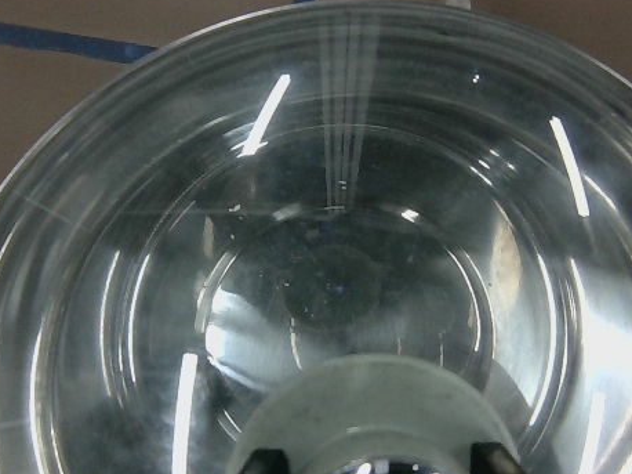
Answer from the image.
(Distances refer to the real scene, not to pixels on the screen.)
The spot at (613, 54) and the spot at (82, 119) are 25.8 centimetres apart.
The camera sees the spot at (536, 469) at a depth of 27.4 centimetres.
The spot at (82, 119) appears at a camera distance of 18.4 centimetres.
